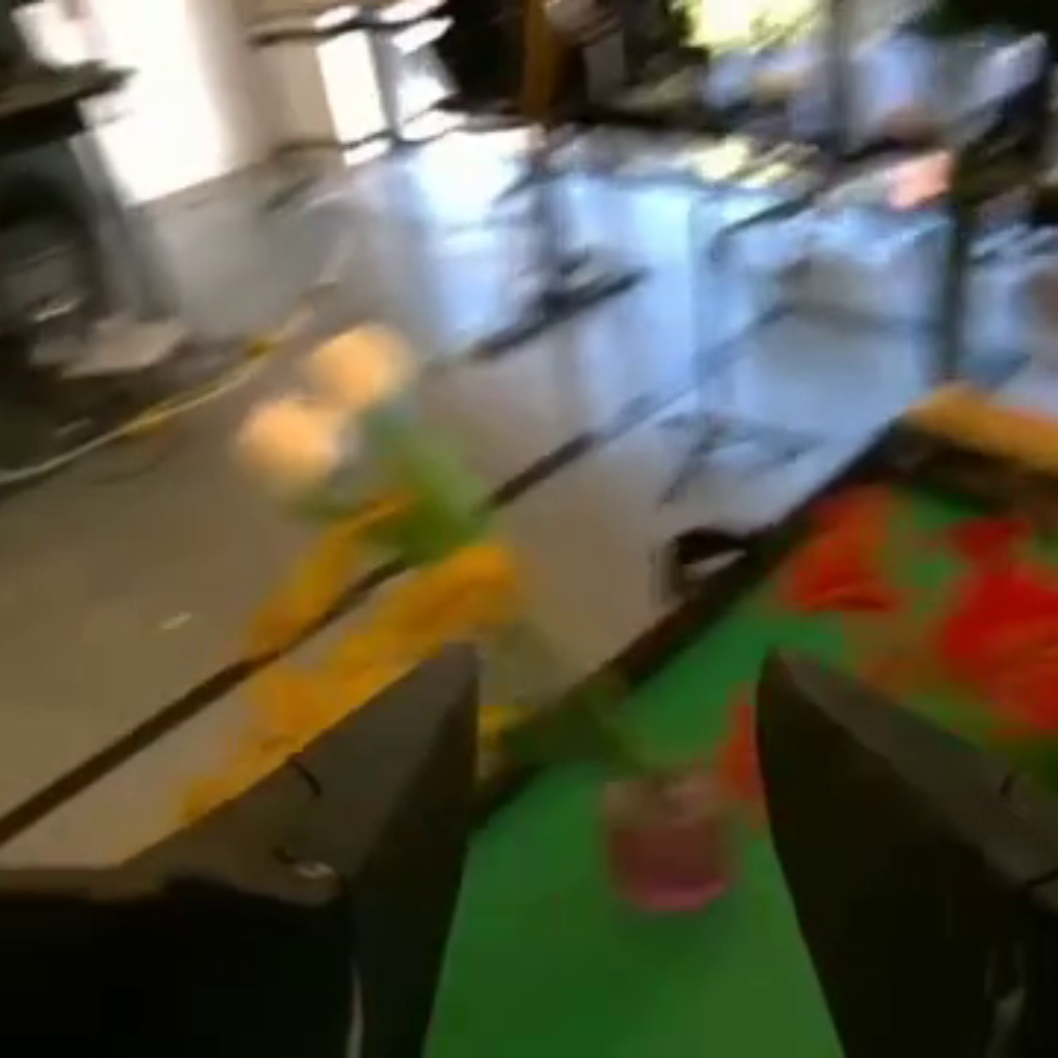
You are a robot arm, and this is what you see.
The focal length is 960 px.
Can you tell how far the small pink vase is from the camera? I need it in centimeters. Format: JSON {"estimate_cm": 45.1}
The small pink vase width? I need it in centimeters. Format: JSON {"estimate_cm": 5.8}
